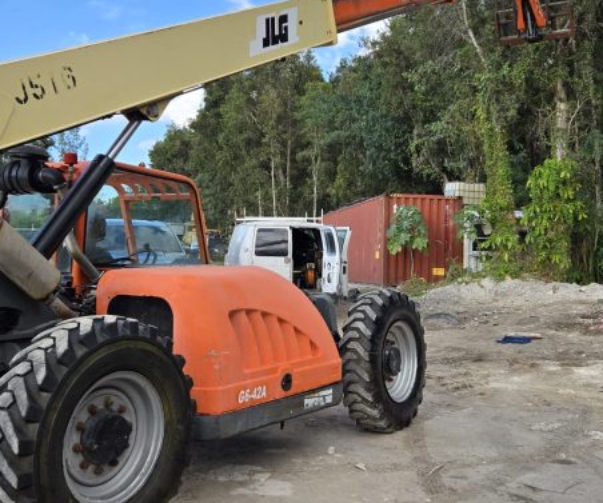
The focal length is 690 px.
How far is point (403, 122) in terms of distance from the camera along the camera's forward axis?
32.2 m

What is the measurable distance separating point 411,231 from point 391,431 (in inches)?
624

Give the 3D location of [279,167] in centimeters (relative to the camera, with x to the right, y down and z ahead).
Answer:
(-168, -642, 5274)

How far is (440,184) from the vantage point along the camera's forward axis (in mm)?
32024

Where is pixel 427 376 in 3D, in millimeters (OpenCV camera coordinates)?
(1582, 1570, 8785)

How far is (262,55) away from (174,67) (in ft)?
2.46

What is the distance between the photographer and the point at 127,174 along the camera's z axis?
5.19 meters

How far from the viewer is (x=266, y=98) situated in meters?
50.5

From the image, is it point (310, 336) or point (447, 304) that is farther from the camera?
point (447, 304)

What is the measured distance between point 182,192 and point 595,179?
16663 mm

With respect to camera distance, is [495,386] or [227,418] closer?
[227,418]

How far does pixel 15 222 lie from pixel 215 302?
1789mm

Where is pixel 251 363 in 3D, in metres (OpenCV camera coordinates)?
(-0.31, 0.70, 4.36)

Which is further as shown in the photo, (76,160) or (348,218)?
(348,218)

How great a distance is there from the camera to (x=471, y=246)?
20.7 m

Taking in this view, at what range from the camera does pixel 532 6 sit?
30.1 feet

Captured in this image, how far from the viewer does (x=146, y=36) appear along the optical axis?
13.7 ft

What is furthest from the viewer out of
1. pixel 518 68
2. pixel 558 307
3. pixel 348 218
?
pixel 348 218

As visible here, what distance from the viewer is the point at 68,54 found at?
3.87 meters

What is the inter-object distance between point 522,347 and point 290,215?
41.9m

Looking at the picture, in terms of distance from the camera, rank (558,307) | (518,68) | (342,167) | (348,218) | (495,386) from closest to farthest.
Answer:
(495,386)
(558,307)
(518,68)
(348,218)
(342,167)

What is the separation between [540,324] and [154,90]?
10967 millimetres

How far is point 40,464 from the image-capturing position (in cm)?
318
